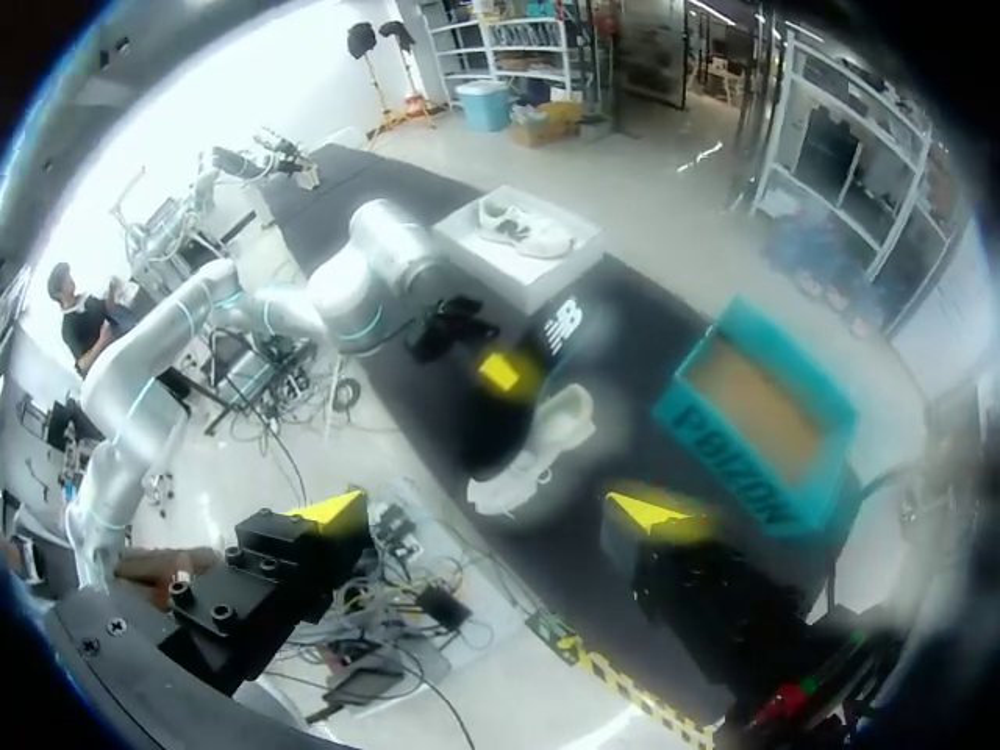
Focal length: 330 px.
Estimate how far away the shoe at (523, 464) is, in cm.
56.6
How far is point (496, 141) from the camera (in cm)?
293.7
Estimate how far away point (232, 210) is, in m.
3.061
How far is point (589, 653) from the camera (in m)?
0.914
